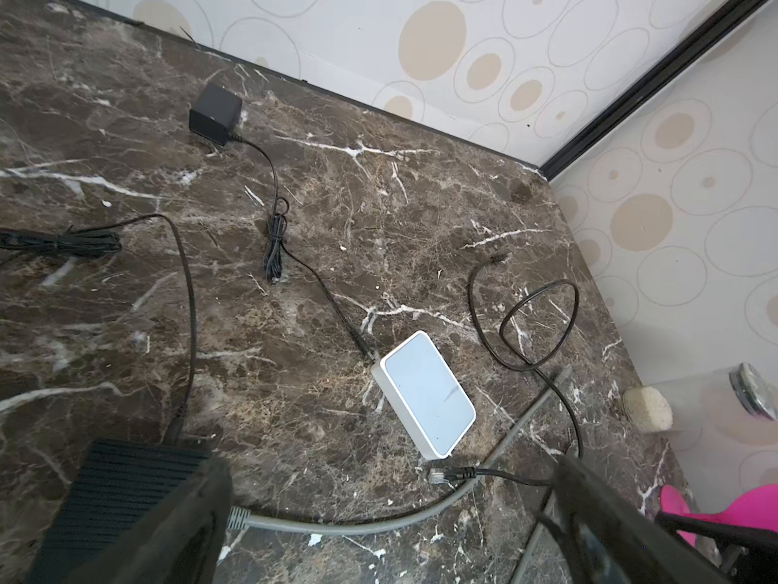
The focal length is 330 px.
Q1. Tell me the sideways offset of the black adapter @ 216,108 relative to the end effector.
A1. 6.8in to the left

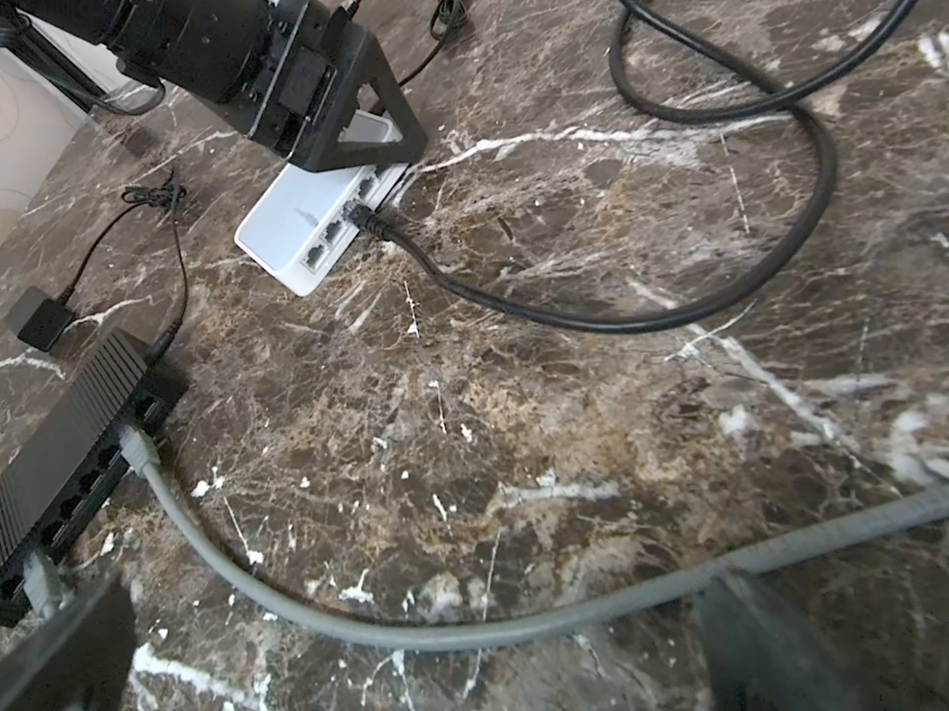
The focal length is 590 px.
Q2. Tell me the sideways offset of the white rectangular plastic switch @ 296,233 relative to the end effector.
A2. 2.6in to the left

